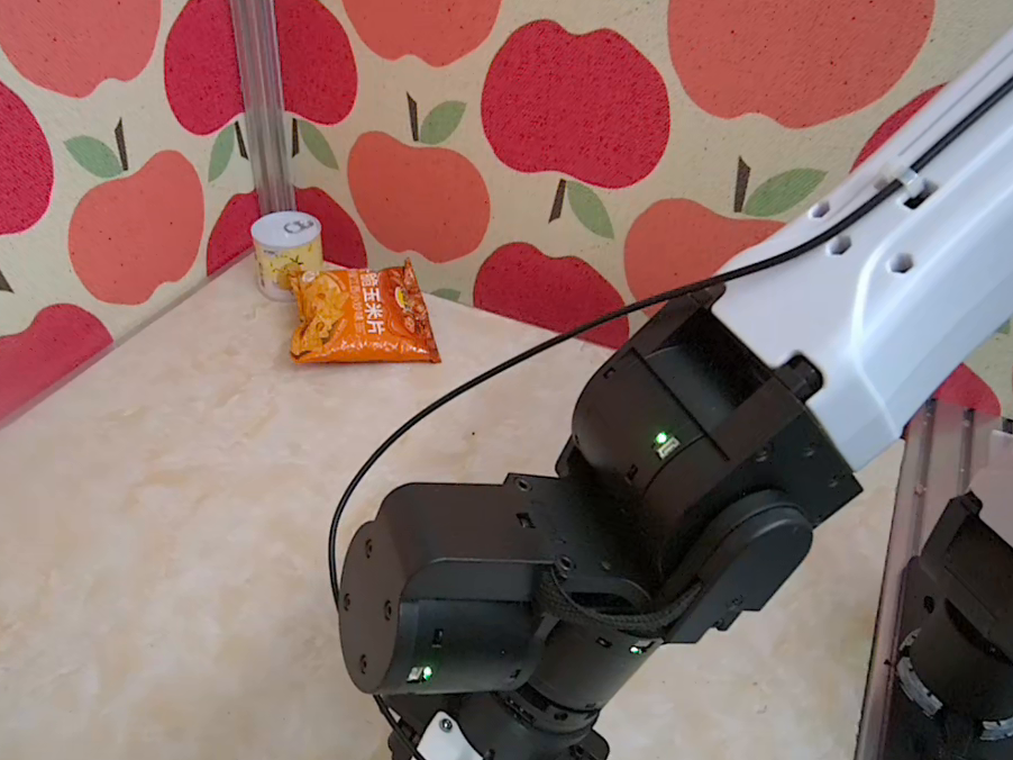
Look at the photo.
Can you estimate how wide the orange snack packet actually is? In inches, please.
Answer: About 5.0 inches
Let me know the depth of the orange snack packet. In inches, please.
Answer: About 29.2 inches
